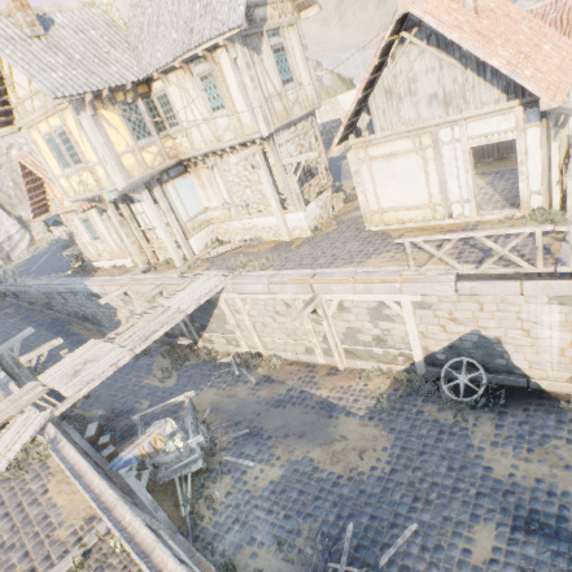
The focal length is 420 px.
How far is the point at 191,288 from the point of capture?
1511 centimetres

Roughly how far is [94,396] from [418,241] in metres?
15.2

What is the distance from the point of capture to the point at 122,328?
14.4 m

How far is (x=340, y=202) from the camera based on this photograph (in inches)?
720

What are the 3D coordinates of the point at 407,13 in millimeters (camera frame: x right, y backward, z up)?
(3013, -10616, 6611)

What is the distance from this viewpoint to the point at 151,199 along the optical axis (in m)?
17.0

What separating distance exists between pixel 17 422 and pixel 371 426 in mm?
9431

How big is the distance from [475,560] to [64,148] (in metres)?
17.8

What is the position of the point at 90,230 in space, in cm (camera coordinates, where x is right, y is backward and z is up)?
(-1005, -2213, 276)

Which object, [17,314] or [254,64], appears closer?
[254,64]

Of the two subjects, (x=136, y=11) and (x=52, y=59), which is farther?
(x=136, y=11)

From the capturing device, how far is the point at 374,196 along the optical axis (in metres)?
14.1

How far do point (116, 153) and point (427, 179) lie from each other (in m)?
10.6

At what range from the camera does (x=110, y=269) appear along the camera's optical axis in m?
22.6

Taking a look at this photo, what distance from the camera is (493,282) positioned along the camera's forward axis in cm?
950

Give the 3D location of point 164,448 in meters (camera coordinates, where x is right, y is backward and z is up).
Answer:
(-2.77, -9.33, -3.74)

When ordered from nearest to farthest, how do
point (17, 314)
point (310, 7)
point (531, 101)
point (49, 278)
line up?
point (531, 101)
point (310, 7)
point (49, 278)
point (17, 314)

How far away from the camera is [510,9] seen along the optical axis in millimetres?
14113

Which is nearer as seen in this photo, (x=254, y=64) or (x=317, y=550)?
(x=317, y=550)

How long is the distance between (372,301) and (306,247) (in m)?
4.51

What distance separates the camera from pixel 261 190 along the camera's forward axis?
16827 mm

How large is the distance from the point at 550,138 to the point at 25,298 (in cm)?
2911

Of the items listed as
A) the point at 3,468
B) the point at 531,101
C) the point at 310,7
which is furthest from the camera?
the point at 310,7
